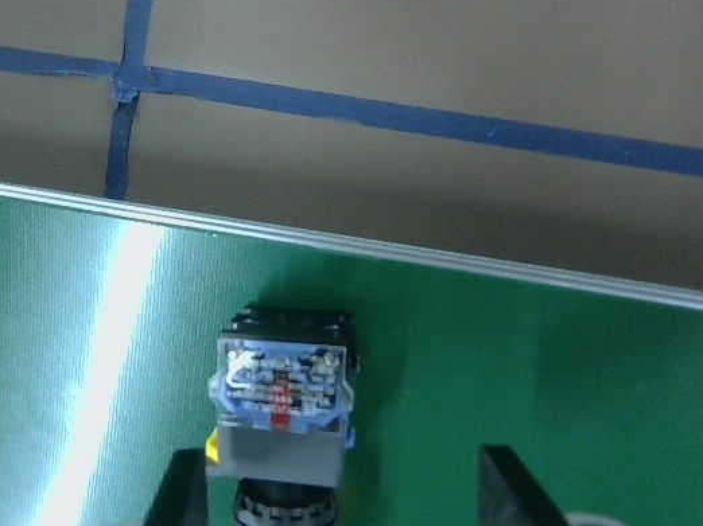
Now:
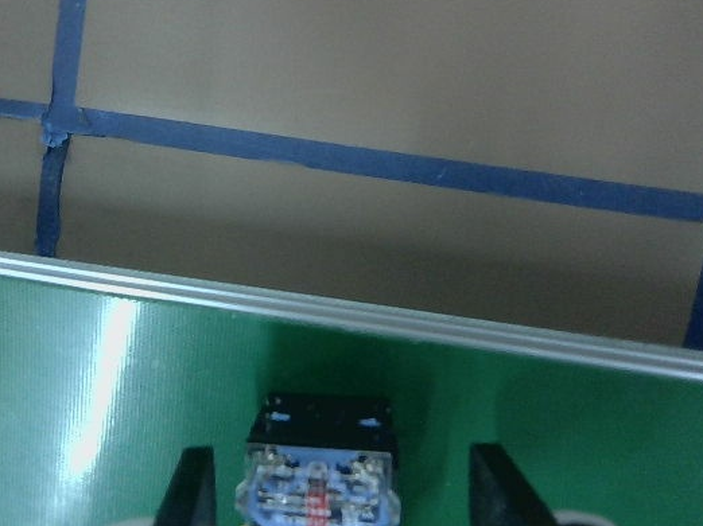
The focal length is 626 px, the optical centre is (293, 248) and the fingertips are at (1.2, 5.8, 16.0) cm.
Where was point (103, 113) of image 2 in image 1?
[170, 71]
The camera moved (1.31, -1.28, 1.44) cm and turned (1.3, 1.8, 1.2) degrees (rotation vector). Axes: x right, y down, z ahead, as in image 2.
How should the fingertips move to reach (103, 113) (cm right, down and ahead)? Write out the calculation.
In image 1: (170, 71)
Lens distortion: small
Corrected for the turn = (170, 71) rotated by (-1.3, -1.8, -1.2) degrees = (147, 88)
Shift in x = 147 − 103 = 44 px
Pixels from centre = 147 − 293 = -146 px
Depth = (focal length × move right − pixels from centre × move ahead) ÷ shift = (626 × 1.31 − (-146) × 1.44) ÷ 44 = (820.06 − (-210.24)) ÷ 44 = 1030.3 ÷ 44 = 23.4 cm
Right of the camera = (x − centre x) × depth ÷ focal length = (103 − 293) × 23.4 ÷ 626 = -7.1 cm
Down from the camera = (y − centre y) × depth ÷ focal length = (113 − 248) × 23.4 ÷ 626 = -5.0 cm
From the fingertips = (right, down, depth) − fingertips = (-7.1, -5.0, 23.4) − (1.2, 5.8, 16.0) = (-8.3, -10.8, 7.4) cm
Would the fingertips close on that exact spot? no
